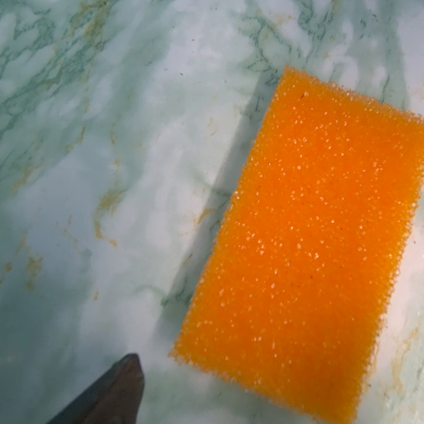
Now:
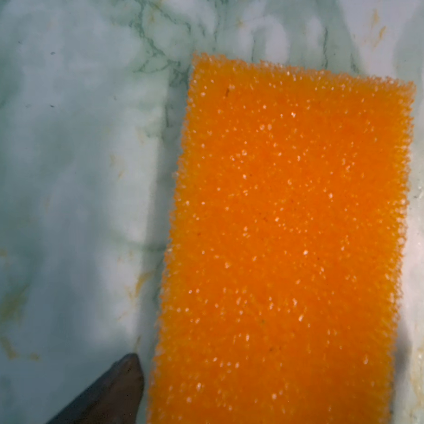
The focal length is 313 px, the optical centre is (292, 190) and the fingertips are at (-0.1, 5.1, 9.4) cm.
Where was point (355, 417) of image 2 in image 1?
[343, 359]
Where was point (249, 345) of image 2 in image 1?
[275, 277]
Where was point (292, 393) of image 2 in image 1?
[299, 323]
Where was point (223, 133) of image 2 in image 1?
[293, 123]
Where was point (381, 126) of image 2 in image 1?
[408, 147]
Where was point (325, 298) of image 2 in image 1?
[340, 260]
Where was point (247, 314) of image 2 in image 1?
[279, 254]
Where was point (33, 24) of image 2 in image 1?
[186, 18]
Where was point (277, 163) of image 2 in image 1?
[326, 153]
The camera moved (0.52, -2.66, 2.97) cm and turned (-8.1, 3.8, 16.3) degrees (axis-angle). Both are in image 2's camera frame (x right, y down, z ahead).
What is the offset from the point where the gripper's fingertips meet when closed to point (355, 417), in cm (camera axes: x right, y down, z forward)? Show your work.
Match in image 1: (343, 359)
Lens distortion: small
With the camera's turn undone = (343, 359) rotated by (8.1, -3.8, -16.3) degrees = (356, 288)
Parallax in y = 288 - 417 = -129 px
Pixels from centre = 288 - 190 = 98 px
Depth = (focal length * move down - pixels from centre * move ahead) / parallax = (313 * (-2.66) - 98 * 2.97) / (-129) = (-832.58 - 291.06) / (-129) = -1123.64 / (-129) = 8.7 cm
Right of the camera ≈ 1.7 cm
Down from the camera ≈ 5.9 cm
Offset = (right, down, depth) - fingertips = (1.7, 5.9, 8.7) - (-0.1, 5.1, 9.4) = (1.8, 0.8, -0.7) cm
Is that point where the fingertips would close? yes
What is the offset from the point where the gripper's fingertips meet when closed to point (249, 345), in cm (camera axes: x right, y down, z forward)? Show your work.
Match in image 1: (275, 277)
Lens distortion: small
With the camera's turn undone = (275, 277) rotated by (8.1, -3.8, -16.3) degrees = (273, 236)
Parallax in y = 236 - 345 = -109 px
Pixels from centre = 236 - 190 = 46 px
Depth = (focal length * move down - pixels from centre * move ahead) / parallax = (313 * (-2.66) - 46 * 2.97) / (-109) = (-832.58 - 136.62) / (-109) = -969.2 / (-109) = 8.9 cm
Right of the camera ≈ -1.2 cm
Down from the camera ≈ 4.1 cm
Offset = (right, down, depth) - fingertips = (-1.2, 4.1, 8.9) - (-0.1, 5.1, 9.4) = (-1.1, -1.0, -0.5) cm
Is that point where the fingertips would close? maybe
